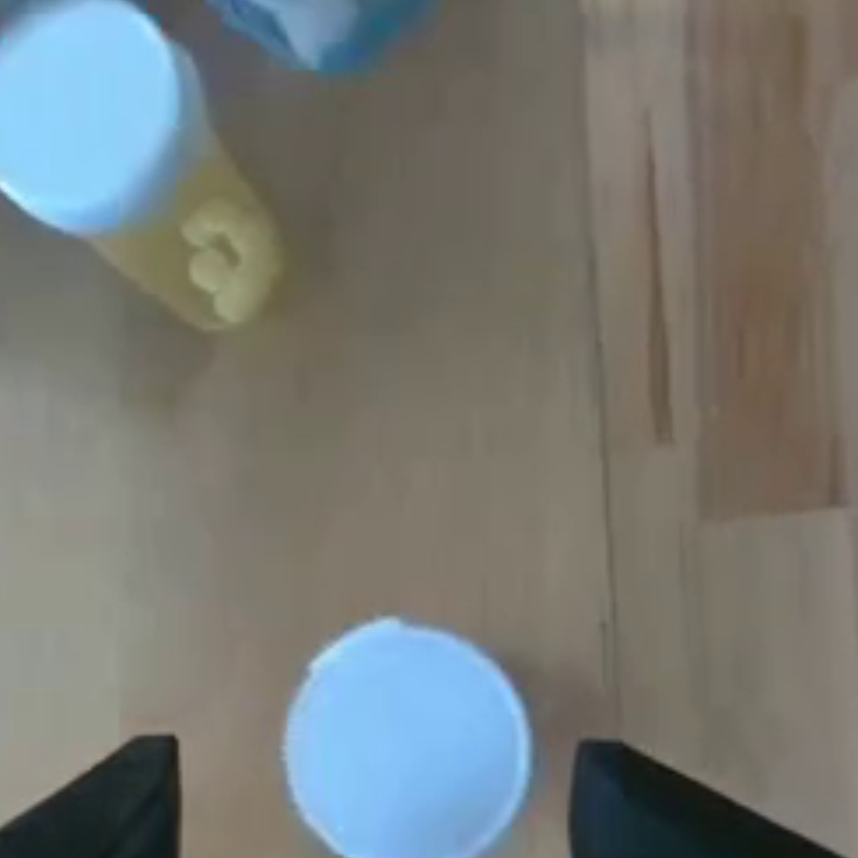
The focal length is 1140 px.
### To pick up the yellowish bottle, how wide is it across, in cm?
2.3

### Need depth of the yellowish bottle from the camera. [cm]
13.8

